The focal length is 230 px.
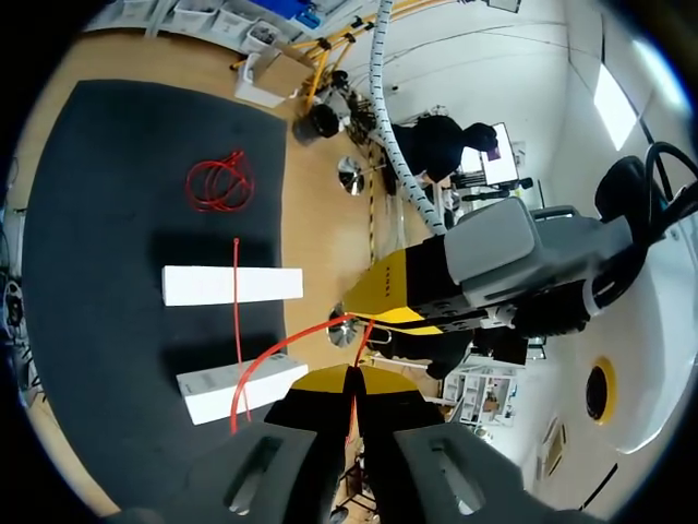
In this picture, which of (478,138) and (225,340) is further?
(478,138)

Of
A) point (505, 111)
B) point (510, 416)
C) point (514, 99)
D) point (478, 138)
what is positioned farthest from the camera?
point (510, 416)

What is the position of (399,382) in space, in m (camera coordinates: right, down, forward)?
(0.019, 0.048, 0.087)

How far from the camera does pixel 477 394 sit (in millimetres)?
3551

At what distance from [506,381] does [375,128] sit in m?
4.729

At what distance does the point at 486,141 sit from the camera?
3.594 feet

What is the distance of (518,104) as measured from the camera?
1.883 meters

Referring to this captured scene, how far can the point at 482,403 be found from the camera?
11.272 feet

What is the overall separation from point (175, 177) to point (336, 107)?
1.708 metres

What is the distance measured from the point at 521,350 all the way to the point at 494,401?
296.8cm

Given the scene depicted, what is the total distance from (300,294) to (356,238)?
1.624 meters

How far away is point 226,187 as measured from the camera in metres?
0.442

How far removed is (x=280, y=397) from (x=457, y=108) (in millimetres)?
3398

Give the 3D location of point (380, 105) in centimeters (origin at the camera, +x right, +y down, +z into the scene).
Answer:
(1.8, -11.4, 13.3)

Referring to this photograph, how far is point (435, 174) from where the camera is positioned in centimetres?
141.0

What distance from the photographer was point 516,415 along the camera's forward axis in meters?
3.121

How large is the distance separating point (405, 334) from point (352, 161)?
1.605 metres

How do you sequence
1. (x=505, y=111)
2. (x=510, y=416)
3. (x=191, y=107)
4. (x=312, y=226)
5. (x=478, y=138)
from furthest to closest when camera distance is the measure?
(x=510, y=416) > (x=505, y=111) > (x=312, y=226) > (x=478, y=138) > (x=191, y=107)

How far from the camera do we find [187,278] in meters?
0.291

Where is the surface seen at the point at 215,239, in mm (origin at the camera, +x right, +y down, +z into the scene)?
(-297, -58, 425)

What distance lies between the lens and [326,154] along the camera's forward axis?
70.04 inches

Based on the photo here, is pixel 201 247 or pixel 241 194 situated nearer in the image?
pixel 201 247

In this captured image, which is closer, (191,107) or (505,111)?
(191,107)
